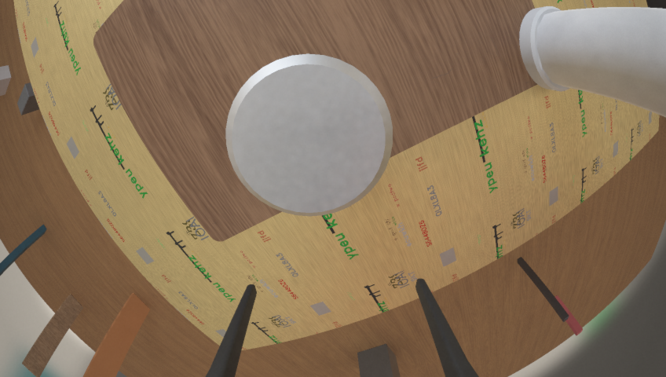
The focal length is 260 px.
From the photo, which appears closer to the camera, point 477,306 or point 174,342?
point 477,306

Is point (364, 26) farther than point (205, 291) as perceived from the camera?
No

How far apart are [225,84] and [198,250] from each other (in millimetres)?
184

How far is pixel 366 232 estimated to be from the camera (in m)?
0.258

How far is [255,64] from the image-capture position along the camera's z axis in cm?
18.8

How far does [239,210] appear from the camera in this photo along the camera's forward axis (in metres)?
0.242

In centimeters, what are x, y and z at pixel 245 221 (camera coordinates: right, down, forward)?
(-8.7, 3.3, 24.8)

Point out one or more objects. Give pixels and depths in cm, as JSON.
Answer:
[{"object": "can", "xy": [309, 135], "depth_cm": 9.3}]

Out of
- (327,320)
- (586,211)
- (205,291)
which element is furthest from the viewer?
(586,211)

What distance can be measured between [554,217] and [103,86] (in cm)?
57.2

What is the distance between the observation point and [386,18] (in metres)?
0.175

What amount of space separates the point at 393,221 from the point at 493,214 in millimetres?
123

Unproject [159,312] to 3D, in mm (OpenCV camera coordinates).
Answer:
(-1357, 971, 1545)

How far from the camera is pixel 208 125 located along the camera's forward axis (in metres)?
0.206

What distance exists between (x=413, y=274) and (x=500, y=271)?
1649mm

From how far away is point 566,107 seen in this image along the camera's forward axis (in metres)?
0.204

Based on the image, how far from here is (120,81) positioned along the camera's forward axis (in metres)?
0.179

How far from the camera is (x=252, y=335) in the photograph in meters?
0.332
